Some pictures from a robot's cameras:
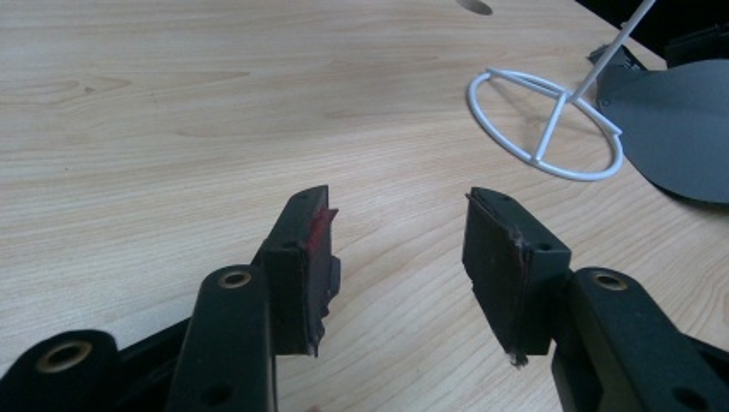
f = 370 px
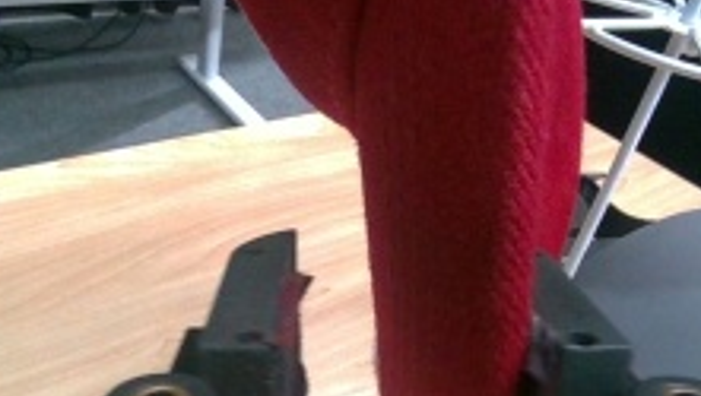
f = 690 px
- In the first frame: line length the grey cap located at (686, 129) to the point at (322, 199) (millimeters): 362
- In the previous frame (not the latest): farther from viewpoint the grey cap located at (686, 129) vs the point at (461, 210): grey cap located at (686, 129)
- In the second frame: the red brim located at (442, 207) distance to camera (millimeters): 77
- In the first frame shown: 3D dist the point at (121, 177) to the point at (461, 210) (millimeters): 181
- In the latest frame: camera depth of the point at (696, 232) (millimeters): 419
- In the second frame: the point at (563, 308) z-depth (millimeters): 85
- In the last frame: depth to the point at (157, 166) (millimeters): 479
